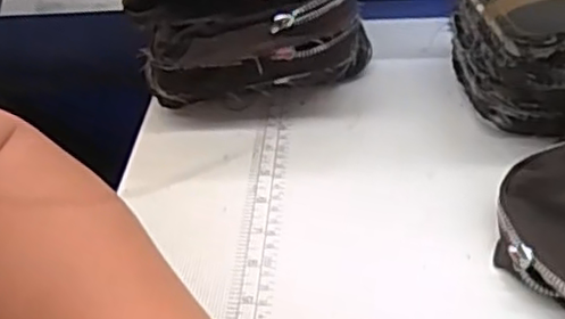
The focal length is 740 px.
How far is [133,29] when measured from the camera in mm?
652

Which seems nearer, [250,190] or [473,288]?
[473,288]

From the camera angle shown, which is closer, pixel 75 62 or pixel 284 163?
pixel 284 163

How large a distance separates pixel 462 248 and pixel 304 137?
13.4cm

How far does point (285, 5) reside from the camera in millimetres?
481

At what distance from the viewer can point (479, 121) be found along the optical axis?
0.471 metres

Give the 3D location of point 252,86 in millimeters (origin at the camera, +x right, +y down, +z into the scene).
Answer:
(-19, -48, 484)

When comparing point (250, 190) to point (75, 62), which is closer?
point (250, 190)

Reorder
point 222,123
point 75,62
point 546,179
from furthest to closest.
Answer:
point 75,62, point 222,123, point 546,179

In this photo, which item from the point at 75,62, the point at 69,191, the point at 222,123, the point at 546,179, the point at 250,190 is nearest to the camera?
the point at 69,191

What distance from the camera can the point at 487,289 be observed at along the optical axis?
366mm

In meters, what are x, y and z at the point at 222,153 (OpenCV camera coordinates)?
(-0.038, -0.004, 0.467)

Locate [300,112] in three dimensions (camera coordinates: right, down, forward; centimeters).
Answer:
(1.2, -3.2, 50.2)

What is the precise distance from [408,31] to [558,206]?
0.775ft

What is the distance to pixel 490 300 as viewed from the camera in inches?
14.19

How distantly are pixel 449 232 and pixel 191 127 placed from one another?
0.623 feet

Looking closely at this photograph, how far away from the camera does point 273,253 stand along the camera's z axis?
0.393 meters

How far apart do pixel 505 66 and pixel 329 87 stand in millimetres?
123

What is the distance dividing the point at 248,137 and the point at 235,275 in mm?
120

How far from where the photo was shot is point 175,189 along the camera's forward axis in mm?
440

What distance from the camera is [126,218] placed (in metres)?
0.347

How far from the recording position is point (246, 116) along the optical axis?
1.652 ft

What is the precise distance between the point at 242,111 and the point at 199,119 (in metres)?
0.030
